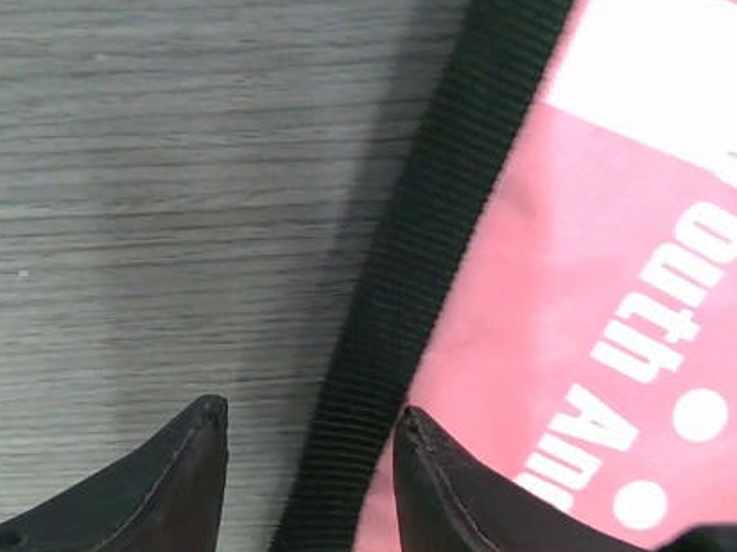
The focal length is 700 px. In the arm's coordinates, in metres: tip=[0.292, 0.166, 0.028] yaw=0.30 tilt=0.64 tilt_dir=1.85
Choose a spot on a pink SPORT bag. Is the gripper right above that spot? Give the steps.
Pink SPORT bag: pixel (626, 276)
Going straight down, the gripper lands at: (307, 405)
Offset right in the picture ≈ 0.065 m
Offset up in the picture ≈ 0.032 m
Picture right, in the arm's axes = (cos(yaw), sin(yaw)) = (cos(0.30), sin(0.30)) = (0.955, 0.296)
Picture up, in the arm's axes = (-sin(yaw), cos(yaw)) = (-0.296, 0.955)
Move = offset right * picture right + offset up * picture up = 0.065 * (0.955, 0.296) + 0.032 * (-0.296, 0.955) = (0.053, 0.050) m
New position = tip + move = (0.292, 0.166) + (0.053, 0.050) = (0.345, 0.216) m
Distance to move = sqrt(0.053^2 + 0.050^2) = 0.073 m
Lined up (within 0.02 m)? 0.073 >= 0.02, so no
